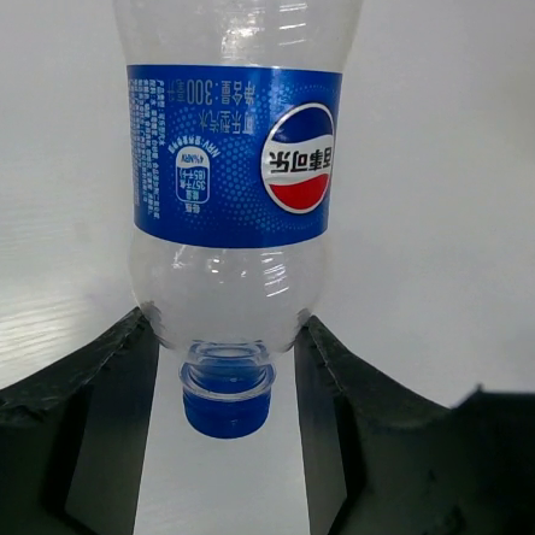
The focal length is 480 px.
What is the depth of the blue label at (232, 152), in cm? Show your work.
Physical size ~ 3.9 cm
Opposite edges: (230, 248), (235, 68)
Apparent size = sqrt((235 - 230)**2 + (248 - 68)**2) = 180 px
Distance = focal length * physical size / apparent size = 480 * 3.9 / 180 = 10.4 cm
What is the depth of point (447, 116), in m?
0.39
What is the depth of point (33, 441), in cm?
6.1
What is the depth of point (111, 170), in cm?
30.6
